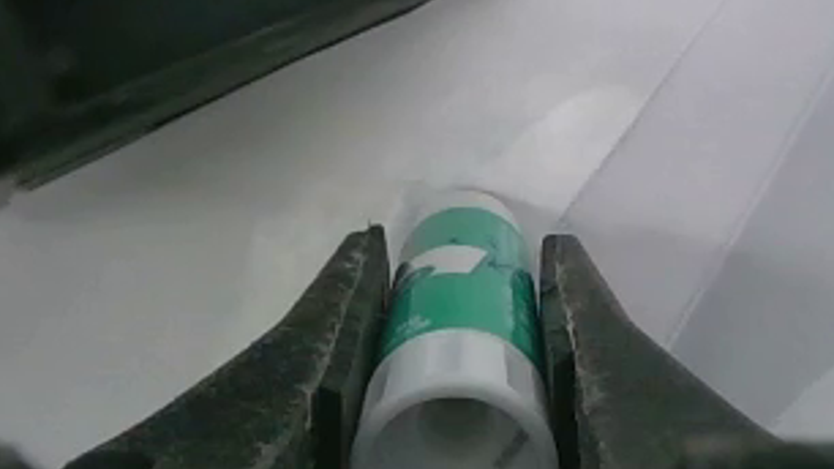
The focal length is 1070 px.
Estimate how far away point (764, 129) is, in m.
0.170
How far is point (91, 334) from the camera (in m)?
0.177
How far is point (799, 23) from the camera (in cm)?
16.9
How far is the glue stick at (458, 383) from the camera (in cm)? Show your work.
Physical size ≈ 1.7 cm
Edges: (369, 383), (541, 383)
Size in pixels = 541 - 369 = 172 px
Distance = focal length × physical size / size in pixels = 1070 × 1.7 / 172 = 10.6 cm
